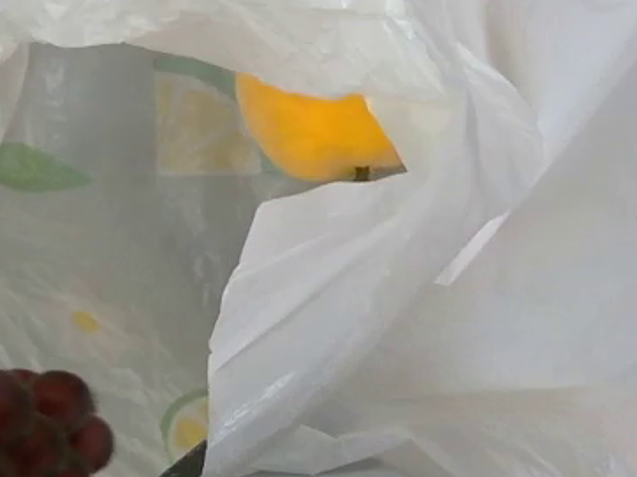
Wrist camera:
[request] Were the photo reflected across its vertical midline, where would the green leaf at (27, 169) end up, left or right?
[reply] Right
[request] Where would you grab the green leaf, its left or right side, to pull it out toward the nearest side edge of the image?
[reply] Left
